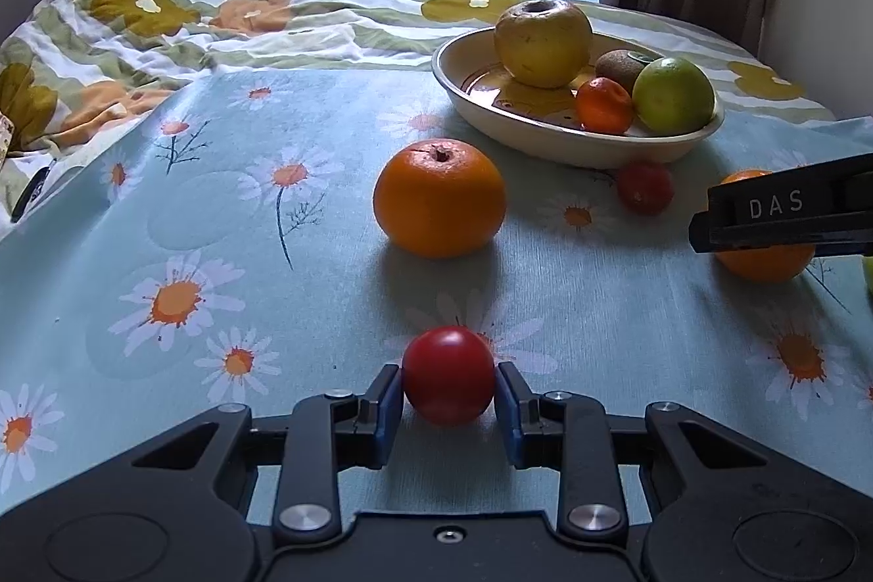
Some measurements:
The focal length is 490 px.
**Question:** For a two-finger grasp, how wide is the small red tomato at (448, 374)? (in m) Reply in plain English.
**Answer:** My estimate is 0.028 m.

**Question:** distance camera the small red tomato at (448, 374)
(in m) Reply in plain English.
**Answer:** 0.140 m or so.

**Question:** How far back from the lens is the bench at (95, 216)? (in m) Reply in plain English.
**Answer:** 0.237 m.

